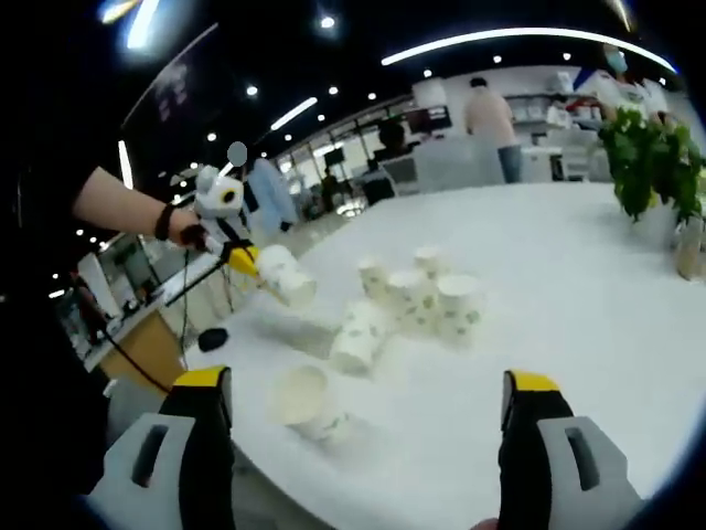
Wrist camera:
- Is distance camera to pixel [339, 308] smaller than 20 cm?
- no
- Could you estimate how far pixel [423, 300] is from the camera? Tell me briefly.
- 29.8 cm, roughly.
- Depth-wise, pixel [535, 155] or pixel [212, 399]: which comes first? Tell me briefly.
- Pixel [212, 399], I think.
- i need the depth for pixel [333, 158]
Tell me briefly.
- 454.0 cm, roughly.
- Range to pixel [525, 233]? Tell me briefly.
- Estimated at 46.1 cm.
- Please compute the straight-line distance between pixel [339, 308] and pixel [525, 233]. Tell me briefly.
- Straight line: 46.3 cm.
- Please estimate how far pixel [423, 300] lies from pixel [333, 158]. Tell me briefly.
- About 492.3 cm.
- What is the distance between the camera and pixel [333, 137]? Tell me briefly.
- Maybe 493.8 cm.
